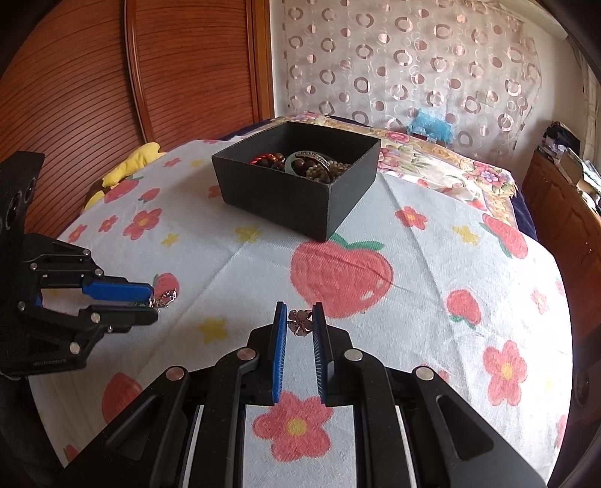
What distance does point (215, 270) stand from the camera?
0.178 m

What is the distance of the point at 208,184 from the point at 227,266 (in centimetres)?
14.8

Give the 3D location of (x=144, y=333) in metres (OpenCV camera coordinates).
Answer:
(-0.116, 0.061, 0.137)

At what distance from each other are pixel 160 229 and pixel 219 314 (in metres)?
0.135

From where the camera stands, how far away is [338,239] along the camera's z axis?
197mm

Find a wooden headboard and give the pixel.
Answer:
(150, 75)

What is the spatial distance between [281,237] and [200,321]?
0.320 ft

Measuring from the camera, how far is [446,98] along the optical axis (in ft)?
4.124

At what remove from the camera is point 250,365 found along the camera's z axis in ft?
0.243

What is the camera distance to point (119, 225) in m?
0.230

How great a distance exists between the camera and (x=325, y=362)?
0.078 m

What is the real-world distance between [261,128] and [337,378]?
123.3cm

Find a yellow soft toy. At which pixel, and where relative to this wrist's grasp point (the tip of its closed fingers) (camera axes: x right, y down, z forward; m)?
(127, 165), offset (-0.492, -0.286, 0.360)

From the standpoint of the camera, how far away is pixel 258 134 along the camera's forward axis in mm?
237

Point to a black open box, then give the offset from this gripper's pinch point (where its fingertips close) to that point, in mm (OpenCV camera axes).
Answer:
(296, 191), offset (-4, -83, 41)

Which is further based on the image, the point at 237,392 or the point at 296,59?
the point at 296,59

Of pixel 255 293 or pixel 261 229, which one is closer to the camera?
pixel 255 293

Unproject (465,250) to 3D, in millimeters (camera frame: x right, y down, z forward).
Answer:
(160, -2, 183)

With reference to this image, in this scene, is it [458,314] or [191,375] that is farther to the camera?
[458,314]

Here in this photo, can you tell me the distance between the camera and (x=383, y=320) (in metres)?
0.144
